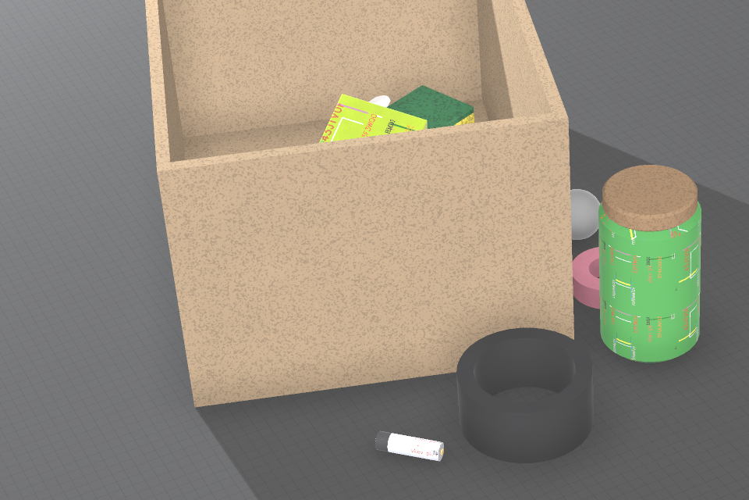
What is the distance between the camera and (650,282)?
161.7 centimetres

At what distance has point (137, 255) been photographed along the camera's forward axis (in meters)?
1.84

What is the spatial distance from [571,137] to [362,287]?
0.39 m

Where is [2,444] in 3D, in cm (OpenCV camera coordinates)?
(-28.6, 15.0, 164.8)

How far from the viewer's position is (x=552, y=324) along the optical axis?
1.66 meters

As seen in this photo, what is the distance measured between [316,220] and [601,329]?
0.26 meters

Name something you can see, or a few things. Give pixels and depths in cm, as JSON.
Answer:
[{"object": "jar", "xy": [650, 263], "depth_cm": 160.7}]

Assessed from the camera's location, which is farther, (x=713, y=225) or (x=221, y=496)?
(x=713, y=225)

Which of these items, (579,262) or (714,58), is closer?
(579,262)

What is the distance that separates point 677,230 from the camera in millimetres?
1598

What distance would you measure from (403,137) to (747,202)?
0.41 metres

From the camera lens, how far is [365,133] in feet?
5.50

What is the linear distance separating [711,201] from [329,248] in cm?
40.7

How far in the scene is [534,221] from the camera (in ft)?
5.27

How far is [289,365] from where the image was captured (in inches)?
65.15

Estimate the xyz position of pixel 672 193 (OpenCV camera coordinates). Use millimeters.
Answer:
(223, -42, 1608)

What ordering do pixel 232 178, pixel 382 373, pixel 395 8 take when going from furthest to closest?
pixel 395 8, pixel 382 373, pixel 232 178

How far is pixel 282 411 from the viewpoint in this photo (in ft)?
5.43
